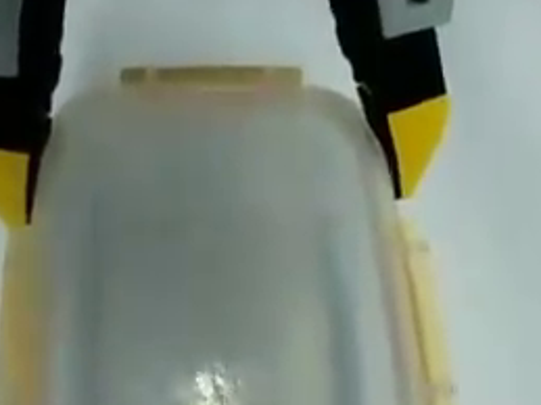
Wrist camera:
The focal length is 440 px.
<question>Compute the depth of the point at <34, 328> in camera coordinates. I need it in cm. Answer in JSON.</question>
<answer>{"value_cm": 10.8}</answer>
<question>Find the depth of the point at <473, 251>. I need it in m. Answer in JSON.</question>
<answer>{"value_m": 0.215}</answer>
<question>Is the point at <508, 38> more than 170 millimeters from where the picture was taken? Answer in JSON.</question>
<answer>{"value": true}</answer>
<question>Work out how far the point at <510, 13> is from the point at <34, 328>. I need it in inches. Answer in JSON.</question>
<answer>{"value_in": 19.0}</answer>
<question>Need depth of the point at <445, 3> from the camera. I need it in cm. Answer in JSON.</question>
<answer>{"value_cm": 10.0}</answer>
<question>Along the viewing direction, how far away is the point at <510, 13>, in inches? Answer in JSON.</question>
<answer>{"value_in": 15.1}</answer>
